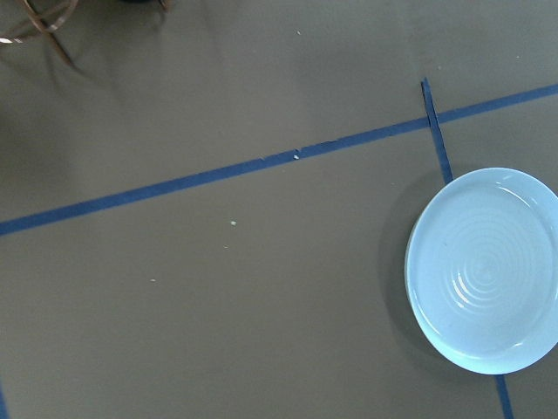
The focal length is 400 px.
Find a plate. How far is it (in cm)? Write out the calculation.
Pixel: (481, 259)
Endpoints: (481, 169), (481, 372)
Span in the image = 372 - 169 = 203 px
Physical span ≈ 18.1 cm
Distance = focal length · physical span / span in the image = 400 · 18.1 / 203 = 35.7 cm
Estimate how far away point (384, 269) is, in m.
0.350
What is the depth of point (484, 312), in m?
0.374
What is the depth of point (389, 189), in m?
0.349
